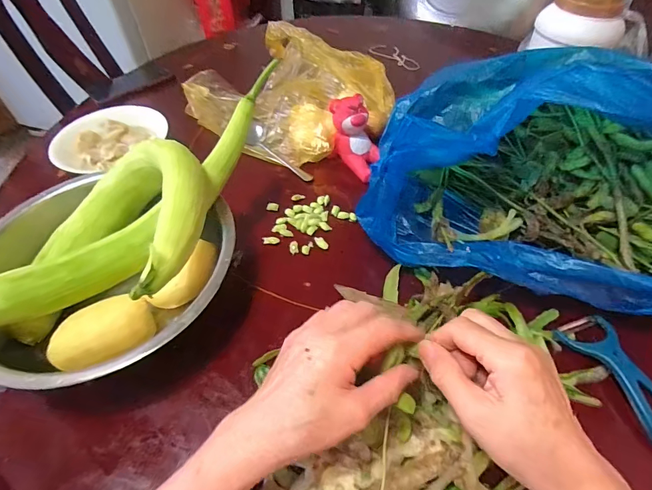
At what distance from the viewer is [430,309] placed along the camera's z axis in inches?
14.00

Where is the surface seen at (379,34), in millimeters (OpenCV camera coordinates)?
(160, -627, 1136)

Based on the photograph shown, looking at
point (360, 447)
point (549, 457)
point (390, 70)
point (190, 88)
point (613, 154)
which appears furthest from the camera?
point (390, 70)

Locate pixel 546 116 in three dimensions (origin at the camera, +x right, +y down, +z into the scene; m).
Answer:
(0.276, -0.160, 0.477)

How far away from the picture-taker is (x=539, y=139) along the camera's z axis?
1.582ft

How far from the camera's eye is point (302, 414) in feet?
0.806

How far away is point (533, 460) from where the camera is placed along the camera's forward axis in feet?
0.737

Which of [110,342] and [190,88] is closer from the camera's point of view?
[110,342]

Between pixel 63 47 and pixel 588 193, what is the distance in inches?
46.00

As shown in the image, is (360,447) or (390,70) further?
(390,70)

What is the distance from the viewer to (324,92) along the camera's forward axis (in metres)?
0.642

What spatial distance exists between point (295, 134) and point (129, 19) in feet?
3.957

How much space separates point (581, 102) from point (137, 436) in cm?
52.4

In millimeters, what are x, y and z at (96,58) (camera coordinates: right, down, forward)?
(-647, -525, 1073)

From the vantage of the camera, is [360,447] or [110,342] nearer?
[360,447]

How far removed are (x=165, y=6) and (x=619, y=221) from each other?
1.750 m

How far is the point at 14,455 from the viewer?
14.15 inches

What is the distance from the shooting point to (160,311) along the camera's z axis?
447mm

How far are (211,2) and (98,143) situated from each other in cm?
120.7

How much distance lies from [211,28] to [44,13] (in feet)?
2.491

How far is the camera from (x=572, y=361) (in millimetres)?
407

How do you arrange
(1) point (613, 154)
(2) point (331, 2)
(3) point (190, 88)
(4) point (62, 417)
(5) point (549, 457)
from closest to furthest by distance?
1. (5) point (549, 457)
2. (4) point (62, 417)
3. (1) point (613, 154)
4. (3) point (190, 88)
5. (2) point (331, 2)

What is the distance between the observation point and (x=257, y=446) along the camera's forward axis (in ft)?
0.805
